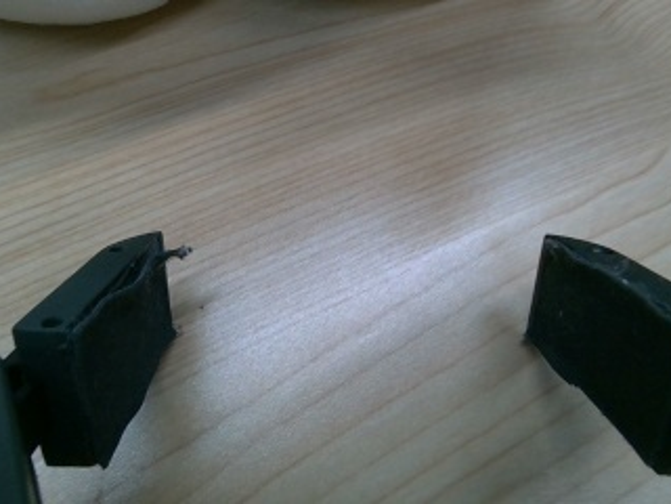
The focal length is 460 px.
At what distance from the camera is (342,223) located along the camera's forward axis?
11.3 centimetres

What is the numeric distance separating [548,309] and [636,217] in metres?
0.05

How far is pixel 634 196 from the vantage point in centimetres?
12.4

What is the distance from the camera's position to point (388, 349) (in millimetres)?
101

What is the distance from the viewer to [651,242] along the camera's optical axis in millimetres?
118

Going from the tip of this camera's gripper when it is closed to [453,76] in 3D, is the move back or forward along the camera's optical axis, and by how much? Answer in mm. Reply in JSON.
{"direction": "forward", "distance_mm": 24}

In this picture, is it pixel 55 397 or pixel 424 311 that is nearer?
pixel 55 397

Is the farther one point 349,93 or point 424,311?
point 349,93

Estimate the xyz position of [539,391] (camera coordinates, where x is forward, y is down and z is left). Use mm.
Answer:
(100, 30, -43)

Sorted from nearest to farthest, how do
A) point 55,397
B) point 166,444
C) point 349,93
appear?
point 55,397, point 166,444, point 349,93

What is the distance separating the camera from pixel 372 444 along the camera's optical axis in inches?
3.64

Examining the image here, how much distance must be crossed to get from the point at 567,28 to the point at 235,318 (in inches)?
5.45

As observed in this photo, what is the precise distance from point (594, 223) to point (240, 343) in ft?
0.30

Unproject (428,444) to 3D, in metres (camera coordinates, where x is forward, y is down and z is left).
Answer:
(0.094, 0.039, -0.019)

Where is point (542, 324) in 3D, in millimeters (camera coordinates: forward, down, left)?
(97, 15, -42)

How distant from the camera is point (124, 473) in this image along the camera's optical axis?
86 millimetres

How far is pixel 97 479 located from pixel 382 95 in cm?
11.8

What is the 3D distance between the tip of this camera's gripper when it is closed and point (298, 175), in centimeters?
3.0

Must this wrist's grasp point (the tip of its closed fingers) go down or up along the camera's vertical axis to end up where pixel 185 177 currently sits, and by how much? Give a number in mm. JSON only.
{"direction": "up", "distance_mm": 27}

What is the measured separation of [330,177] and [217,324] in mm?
47

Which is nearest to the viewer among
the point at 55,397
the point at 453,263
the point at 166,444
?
the point at 55,397

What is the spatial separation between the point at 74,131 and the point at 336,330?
0.293 feet

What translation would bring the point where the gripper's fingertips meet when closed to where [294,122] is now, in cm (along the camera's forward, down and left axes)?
(1.2, -4.3, 1.3)

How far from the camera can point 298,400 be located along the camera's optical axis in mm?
95

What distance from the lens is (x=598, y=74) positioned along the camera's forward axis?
14.2cm

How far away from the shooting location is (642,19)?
0.15 m
